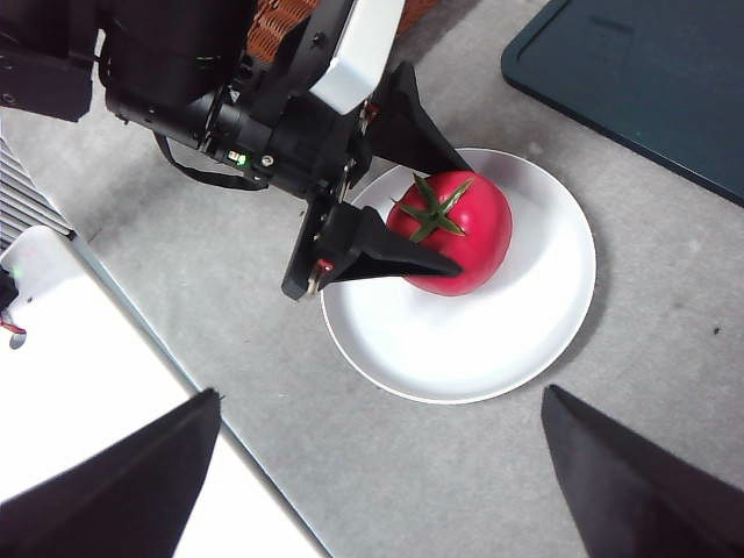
The lateral offset of the tomato at x=471, y=227 from the gripper fingertips is 52 millimetres to the right.
The lateral offset of the plate at x=512, y=338 from the gripper fingertips is 84 millimetres to the right.
The approach-axis offset between the TCP and the tomato at x=471, y=227 is 191 millimetres.
The plate at x=512, y=338 lies ahead of the gripper tips, along the gripper axis, by 196 millimetres.
